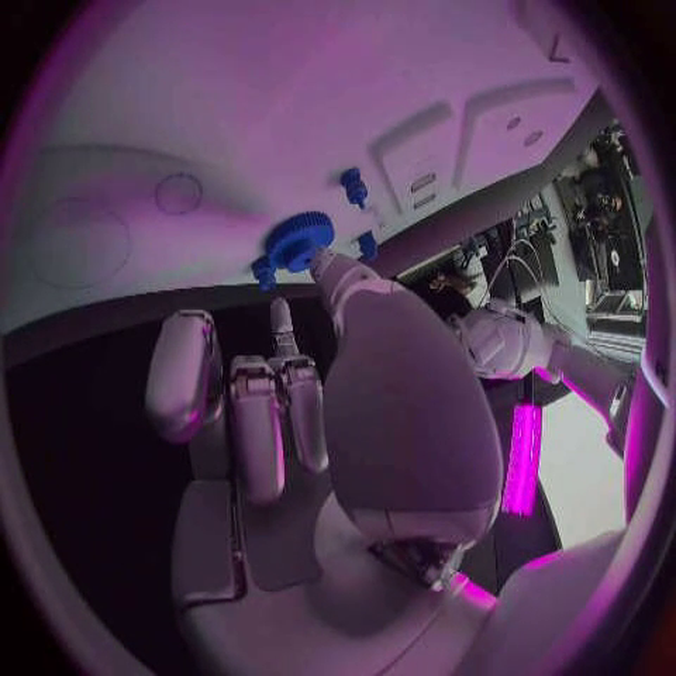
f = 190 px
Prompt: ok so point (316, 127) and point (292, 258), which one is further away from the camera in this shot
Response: Point (292, 258)

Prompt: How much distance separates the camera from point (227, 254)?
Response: Approx. 13.4 cm

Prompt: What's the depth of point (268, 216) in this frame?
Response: Approx. 11.8 cm

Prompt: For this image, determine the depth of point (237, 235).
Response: Approx. 12.0 cm

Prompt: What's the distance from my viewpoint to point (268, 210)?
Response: Approx. 11.2 cm

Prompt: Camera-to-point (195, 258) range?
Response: Approx. 11.5 cm

